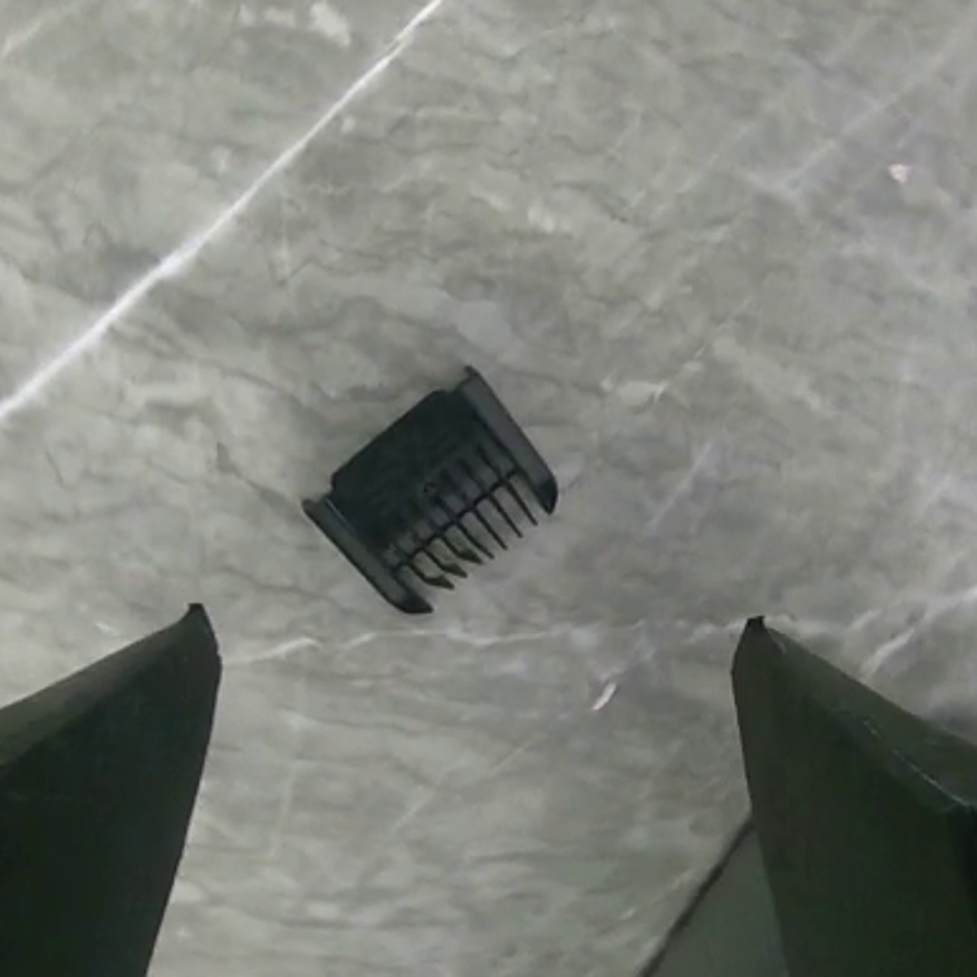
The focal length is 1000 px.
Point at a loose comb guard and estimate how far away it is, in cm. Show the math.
Location: (432, 493)
Opposite edges: (354, 564), (521, 427)
Apparent size = √((521 − 354)² + (564 − 427)²) = 216 px
True size ≈ 5.0 cm
Depth = focal length × true size / apparent size = 1000 × 5.0 / 216 = 23.1 cm
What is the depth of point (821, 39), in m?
0.226
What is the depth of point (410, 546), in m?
0.229
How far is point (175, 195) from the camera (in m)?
0.196
